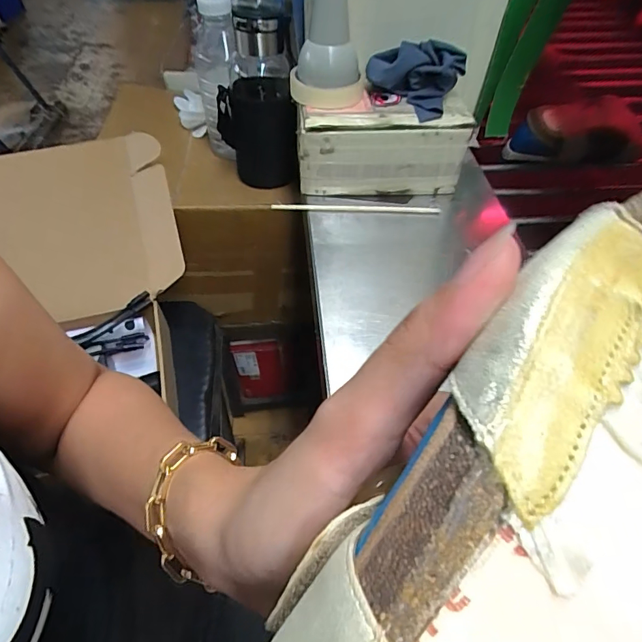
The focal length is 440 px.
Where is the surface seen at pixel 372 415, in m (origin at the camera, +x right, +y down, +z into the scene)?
(0.013, 0.023, 0.106)

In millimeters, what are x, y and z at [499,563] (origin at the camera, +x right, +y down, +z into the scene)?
(31, 43, 77)

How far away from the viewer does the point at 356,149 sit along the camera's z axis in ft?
1.59

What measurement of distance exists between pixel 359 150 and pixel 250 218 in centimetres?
23.9

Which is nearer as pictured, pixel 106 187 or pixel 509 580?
pixel 509 580

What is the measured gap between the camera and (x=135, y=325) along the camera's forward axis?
60.1 centimetres

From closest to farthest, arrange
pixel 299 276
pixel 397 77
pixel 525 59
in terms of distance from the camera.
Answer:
pixel 397 77 → pixel 525 59 → pixel 299 276

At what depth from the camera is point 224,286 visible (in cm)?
79.2

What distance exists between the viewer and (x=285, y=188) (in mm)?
689

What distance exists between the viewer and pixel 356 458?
0.359 feet

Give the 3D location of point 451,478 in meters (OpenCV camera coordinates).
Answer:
(0.024, 0.029, 0.081)

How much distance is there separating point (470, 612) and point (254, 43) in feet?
2.19

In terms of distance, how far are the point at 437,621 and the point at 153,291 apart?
589 millimetres

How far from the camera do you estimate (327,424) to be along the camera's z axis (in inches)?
4.47

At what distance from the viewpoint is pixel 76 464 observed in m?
0.26

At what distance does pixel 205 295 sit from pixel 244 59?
0.39m

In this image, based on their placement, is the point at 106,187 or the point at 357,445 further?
the point at 106,187

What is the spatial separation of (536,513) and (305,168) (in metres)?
0.49

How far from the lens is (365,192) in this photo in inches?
20.86

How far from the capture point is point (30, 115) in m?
2.18

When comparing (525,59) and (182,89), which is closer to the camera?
(525,59)

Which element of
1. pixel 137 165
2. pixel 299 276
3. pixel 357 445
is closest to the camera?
pixel 357 445

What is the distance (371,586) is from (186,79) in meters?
0.94
